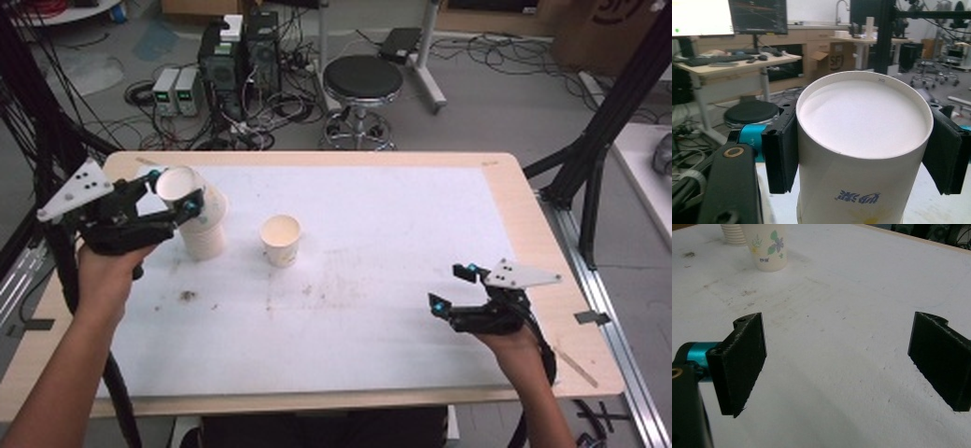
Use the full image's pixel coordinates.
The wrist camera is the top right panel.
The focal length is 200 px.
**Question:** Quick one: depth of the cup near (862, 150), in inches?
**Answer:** about 2.8 in

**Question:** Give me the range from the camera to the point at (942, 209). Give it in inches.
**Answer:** about 13.5 in

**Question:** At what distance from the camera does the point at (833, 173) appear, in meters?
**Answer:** about 0.071 m

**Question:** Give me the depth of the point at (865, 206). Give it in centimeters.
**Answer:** about 7.5 cm

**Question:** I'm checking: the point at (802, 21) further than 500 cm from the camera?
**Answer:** no

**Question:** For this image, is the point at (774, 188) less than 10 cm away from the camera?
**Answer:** yes

